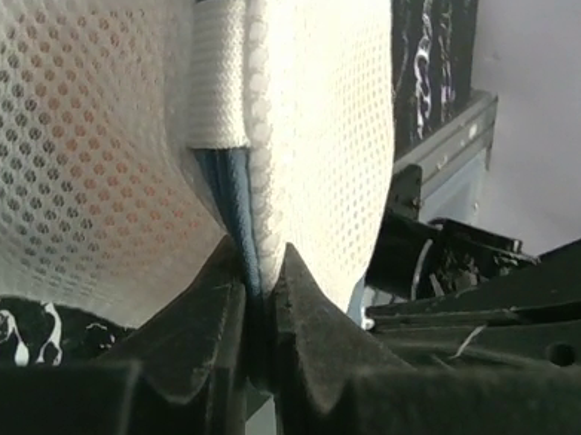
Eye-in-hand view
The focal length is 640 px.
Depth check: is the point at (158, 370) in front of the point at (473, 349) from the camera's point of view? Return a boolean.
true
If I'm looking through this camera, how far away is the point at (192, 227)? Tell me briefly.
Maybe 14.2cm.
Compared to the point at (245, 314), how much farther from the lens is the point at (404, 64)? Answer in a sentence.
The point at (404, 64) is 40.8cm farther back.
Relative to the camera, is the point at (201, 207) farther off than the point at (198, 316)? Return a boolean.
true
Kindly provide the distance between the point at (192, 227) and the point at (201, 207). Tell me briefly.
About 0.7cm, straight-line.
